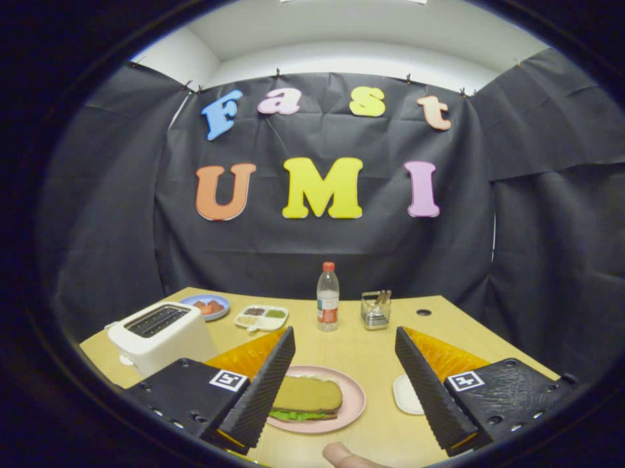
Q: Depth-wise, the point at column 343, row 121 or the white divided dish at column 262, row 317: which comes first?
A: The white divided dish at column 262, row 317 is nearer.
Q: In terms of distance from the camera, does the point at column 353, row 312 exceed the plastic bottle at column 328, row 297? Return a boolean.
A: True
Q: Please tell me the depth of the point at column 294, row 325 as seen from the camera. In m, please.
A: 0.591 m or so.
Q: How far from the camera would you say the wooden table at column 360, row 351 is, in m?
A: I'd say 0.441 m.
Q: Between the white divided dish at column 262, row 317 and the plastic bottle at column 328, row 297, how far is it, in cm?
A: ~24.1 cm
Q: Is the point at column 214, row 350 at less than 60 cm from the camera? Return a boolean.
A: True
